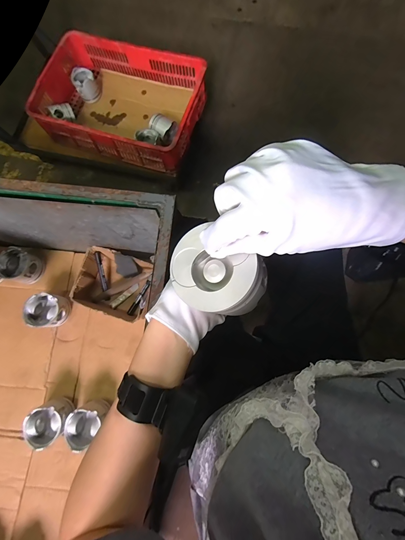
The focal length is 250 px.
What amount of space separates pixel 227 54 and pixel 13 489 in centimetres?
192.8

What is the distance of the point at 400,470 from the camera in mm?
150

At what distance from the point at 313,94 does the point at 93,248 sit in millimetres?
1341

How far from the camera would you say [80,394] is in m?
0.701

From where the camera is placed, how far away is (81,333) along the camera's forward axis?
0.743m

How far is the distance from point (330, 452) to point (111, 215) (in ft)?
1.523

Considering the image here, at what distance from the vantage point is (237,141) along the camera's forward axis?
1396 millimetres

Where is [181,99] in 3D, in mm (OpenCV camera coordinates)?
(-87, -717, 1045)

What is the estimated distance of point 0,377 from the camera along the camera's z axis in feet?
2.305

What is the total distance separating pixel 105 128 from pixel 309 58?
1.117 metres

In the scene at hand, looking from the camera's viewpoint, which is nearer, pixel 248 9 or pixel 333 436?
pixel 333 436

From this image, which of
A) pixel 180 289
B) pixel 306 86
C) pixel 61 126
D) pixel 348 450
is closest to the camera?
pixel 348 450

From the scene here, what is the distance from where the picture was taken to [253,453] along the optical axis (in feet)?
0.626

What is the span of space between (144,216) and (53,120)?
0.744 m

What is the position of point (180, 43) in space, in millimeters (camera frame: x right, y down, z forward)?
(-121, -1231, 1356)

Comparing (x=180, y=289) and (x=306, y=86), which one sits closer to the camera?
(x=180, y=289)

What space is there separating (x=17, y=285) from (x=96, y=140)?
1.967 ft

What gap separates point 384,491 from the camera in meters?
0.135

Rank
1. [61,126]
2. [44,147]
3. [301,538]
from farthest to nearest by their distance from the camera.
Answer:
[44,147]
[61,126]
[301,538]

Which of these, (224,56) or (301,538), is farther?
(224,56)

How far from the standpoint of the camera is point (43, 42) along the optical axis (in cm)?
103.5

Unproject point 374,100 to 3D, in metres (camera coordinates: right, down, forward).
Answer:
(0.888, -0.874, 1.284)

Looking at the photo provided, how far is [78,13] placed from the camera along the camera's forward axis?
4.286 feet
